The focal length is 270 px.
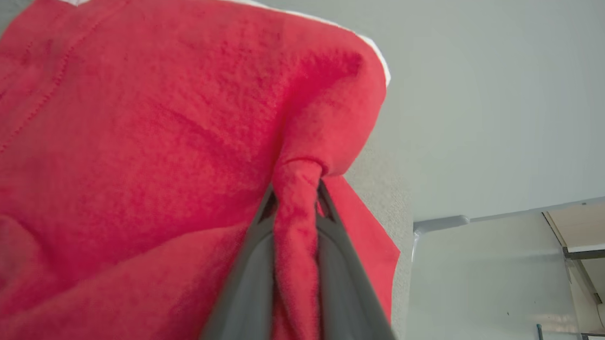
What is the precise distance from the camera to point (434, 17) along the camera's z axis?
45.4cm

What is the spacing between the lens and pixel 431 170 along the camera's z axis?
2.307 ft

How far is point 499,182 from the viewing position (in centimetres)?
66.0

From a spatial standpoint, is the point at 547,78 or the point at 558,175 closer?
the point at 547,78

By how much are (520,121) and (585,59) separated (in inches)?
5.47

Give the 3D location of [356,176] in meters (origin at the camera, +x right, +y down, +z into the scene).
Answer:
(0.055, 0.007, 0.279)

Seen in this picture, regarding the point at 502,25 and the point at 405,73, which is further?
the point at 405,73

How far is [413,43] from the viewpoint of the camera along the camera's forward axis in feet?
1.626

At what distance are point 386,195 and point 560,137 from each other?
0.469m

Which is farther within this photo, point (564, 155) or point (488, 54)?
point (564, 155)

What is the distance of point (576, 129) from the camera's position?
1.669 feet

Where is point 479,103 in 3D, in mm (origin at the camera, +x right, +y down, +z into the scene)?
(348, -132, 538)

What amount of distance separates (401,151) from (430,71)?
0.219 meters

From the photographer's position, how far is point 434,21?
459mm

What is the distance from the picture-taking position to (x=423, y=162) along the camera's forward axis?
2.265ft

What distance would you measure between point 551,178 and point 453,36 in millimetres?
396

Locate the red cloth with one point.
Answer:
(156, 146)

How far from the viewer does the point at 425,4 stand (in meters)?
0.444
